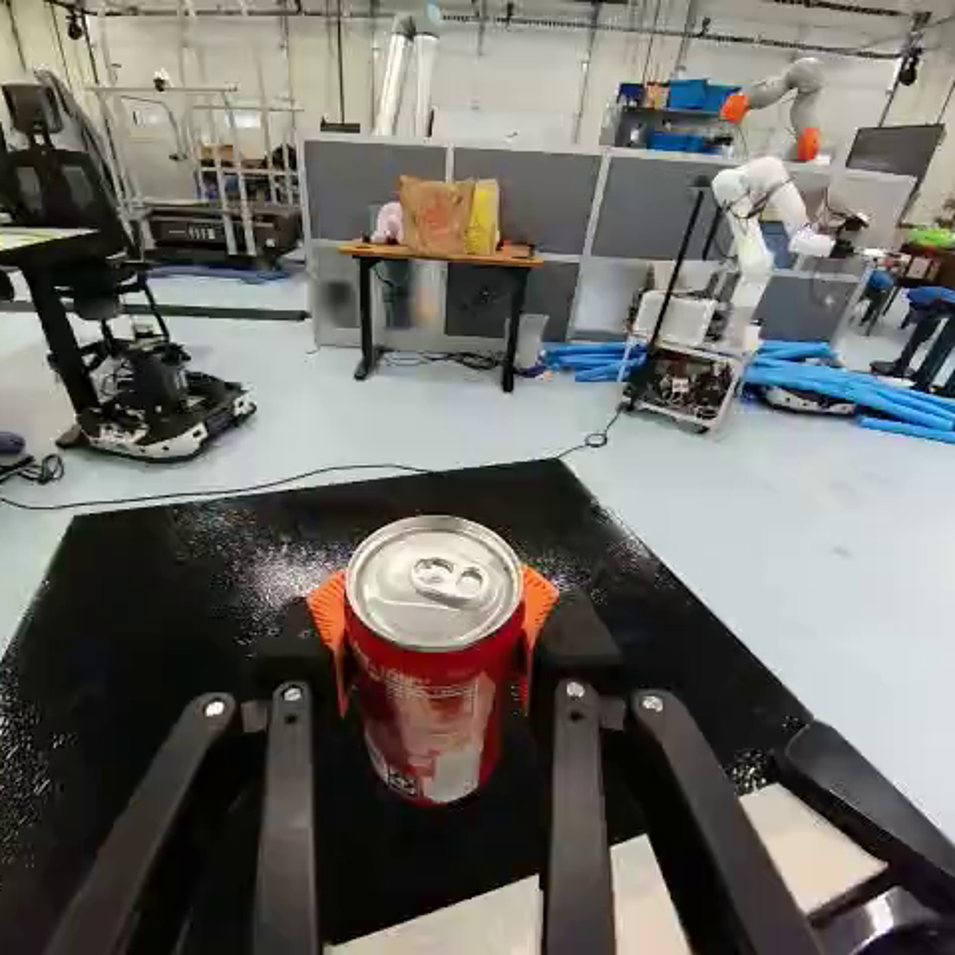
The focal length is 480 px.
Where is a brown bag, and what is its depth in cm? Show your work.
Location: (436, 207)
Edge pixels: (405, 213), (469, 219)
Span in pixels = sqrt((469 - 405)^2 + (219 - 213)^2) = 64 px
Real span: about 30.9 cm
Distance from the camera = focal length * real span / span in pixels = 480 * 30.9 / 64 = 231.8 cm
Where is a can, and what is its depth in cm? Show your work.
Location: (436, 577)
Edge pixels: (357, 660), (512, 660)
Span in pixels = 512 - 357 = 155 px
Real span: about 4.6 cm
Distance from the camera = focal length * real span / span in pixels = 480 * 4.6 / 155 = 14.2 cm
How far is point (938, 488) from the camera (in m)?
2.149
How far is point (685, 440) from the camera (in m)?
2.445
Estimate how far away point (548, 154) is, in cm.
254.2
